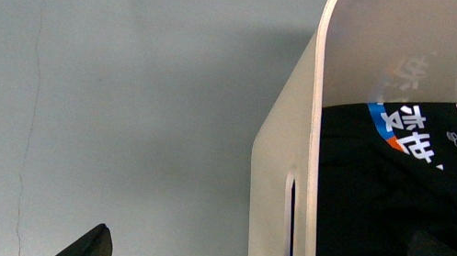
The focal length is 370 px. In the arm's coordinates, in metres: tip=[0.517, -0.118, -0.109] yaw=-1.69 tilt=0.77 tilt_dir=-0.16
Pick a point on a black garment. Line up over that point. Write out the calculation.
Black garment: at (450, 189)
Spot straight below the gripper: (218, 255)
Gap right in the picture ≈ 0.188 m
Gap up in the picture ≈ 0.056 m
Picture right, in the arm's axes = (cos(yaw), sin(yaw)) = (cos(-1.69), sin(-1.69)) = (-0.119, -0.993)
Picture up, in the arm's axes = (-sin(yaw), cos(yaw)) = (0.993, -0.119)
Move = gap right × picture right + gap up × picture up = 0.188 × (-0.119, -0.993) + 0.056 × (0.993, -0.119) = (0.033, -0.193) m
New position = tip + move = (0.517, -0.118) + (0.033, -0.193) = (0.550, -0.311) m
Distance to move = √(0.033² + (-0.193)²) = 0.196 m
Already lined up (within 0.02 m)? 0.196 ≥ 0.02, so no
